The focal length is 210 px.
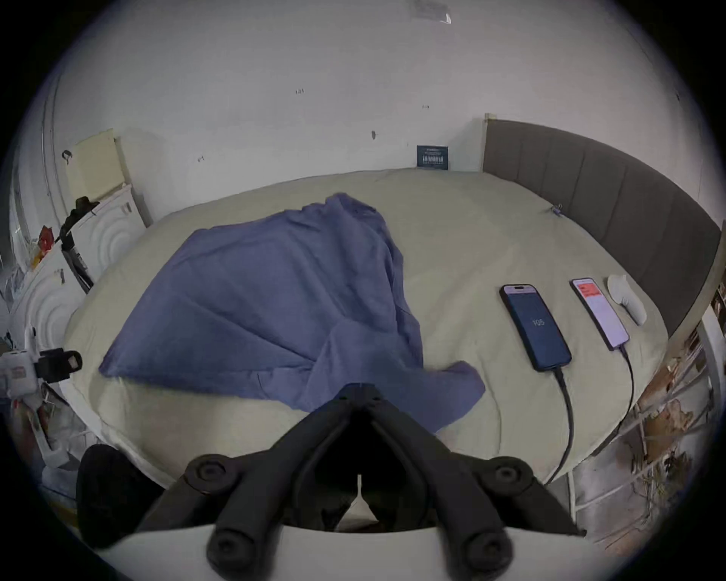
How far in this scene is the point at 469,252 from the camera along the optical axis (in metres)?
0.363

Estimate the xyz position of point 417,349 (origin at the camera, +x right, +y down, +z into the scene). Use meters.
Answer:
(0.059, 0.064, 0.225)

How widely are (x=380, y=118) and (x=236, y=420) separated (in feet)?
3.932

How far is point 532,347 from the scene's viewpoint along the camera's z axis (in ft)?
0.691

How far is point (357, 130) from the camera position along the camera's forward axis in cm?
86.7

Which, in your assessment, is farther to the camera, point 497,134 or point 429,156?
point 429,156

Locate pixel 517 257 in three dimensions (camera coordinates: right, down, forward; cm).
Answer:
(29.8, -6.6, 34.3)

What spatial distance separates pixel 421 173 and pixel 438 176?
3.44 inches

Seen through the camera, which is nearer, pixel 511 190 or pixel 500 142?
pixel 511 190

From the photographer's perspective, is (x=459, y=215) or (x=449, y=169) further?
(x=449, y=169)

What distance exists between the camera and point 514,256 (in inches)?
13.55

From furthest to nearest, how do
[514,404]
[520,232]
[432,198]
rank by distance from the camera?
[432,198]
[520,232]
[514,404]

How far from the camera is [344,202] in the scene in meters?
0.454

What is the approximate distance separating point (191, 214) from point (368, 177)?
923mm

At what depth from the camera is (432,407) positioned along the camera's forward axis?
0.154 m

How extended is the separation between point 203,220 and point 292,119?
640 mm

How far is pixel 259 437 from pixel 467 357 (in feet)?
0.793

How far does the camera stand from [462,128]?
842 mm

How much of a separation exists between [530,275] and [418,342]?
26.2 centimetres

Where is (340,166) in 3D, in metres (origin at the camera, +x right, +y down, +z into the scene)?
(-0.117, -0.643, 0.985)

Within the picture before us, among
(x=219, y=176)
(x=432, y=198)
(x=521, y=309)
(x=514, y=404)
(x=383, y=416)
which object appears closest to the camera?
(x=383, y=416)

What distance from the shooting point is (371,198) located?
23.47 inches

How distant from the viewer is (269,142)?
85.8 centimetres
